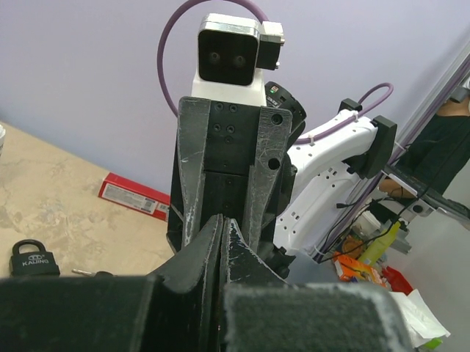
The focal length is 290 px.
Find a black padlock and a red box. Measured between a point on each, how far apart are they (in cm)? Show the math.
Black padlock: at (31, 263), depth ≈ 40.7 cm
Red box: at (118, 190), depth ≈ 64.7 cm
Offset across the image ≈ 9.9 cm
Depth offset = 64.7 - 40.7 = 24.0 cm
Straight-line distance = √(offset across the image² + depth offset²) = √(9.9² + 24.0²) = 26.0 cm
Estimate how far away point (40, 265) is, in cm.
41.0
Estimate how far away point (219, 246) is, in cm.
10.5
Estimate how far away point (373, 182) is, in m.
0.813
